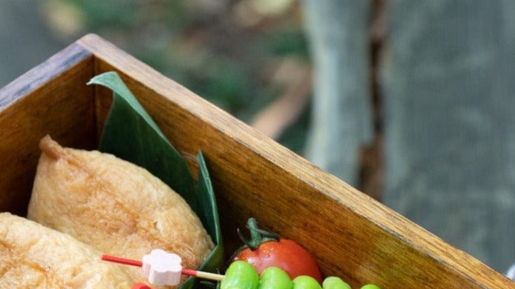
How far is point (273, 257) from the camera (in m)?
0.87
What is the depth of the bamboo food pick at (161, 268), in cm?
84.7
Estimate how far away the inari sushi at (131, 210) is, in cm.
88.3
